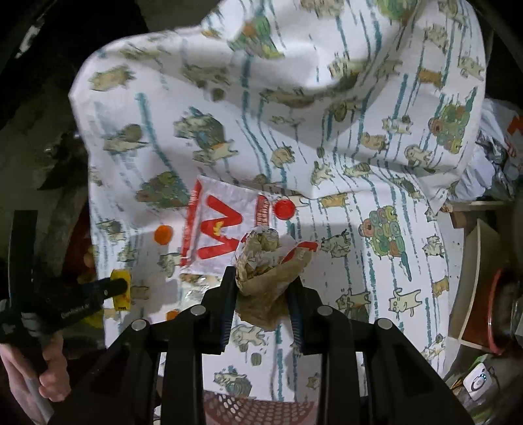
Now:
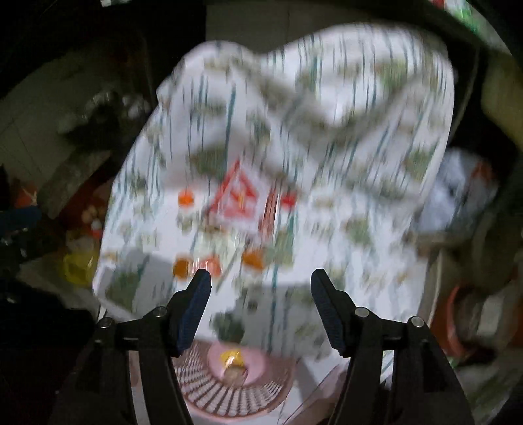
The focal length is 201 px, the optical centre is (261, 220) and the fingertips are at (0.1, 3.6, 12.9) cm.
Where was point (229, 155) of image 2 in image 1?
[184, 178]
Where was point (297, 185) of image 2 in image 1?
[290, 188]
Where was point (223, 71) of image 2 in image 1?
[118, 80]
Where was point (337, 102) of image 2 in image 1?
[318, 53]
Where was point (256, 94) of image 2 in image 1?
[182, 85]
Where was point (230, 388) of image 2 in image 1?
out of view
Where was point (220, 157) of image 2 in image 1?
[175, 184]
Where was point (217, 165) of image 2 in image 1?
[176, 194]
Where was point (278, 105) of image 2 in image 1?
[225, 86]
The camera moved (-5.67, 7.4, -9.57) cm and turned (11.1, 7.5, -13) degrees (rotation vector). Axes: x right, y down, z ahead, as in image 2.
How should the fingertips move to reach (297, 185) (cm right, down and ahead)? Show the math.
Same point in image 1: (290, 188)
Lens distortion: small
Without the rotation = (290, 188) rotated by (-11.1, -7.5, 13) degrees = (265, 231)
Disparity in y = 231 - 185 = 46 px
Pixels from centre = 231 - 220 = 11 px
Depth = (focal length * move down - pixels from centre * move ahead) / disparity = (201 * 7.4 - 11 * (-9.57)) / 46 = (1487.4 - (-105.27)) / 46 = 1592.67 / 46 = 34.6 cm
Right of the camera ≈ 6.5 cm
Down from the camera ≈ -6.1 cm
From the fingertips = (right, down, depth) - fingertips = (6.5, -6.1, 34.6) - (0.1, 3.6, 12.9) = (6.4, -9.7, 21.7) cm
If I closed now, would that point be between the fingertips? no
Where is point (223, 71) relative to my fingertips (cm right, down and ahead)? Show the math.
Same point in image 1: (118, 80)
Lens distortion: too large to triangulate
Depth by eye ≈ 20.8 cm
Right of the camera ≈ -5.0 cm
Down from the camera ≈ -19.6 cm
From the fingertips = (right, down, depth) - fingertips = (-5.0, -19.6, 20.8) - (0.1, 3.6, 12.9) = (-5.1, -23.2, 7.9) cm
If I closed now, would that point be between the fingertips? no
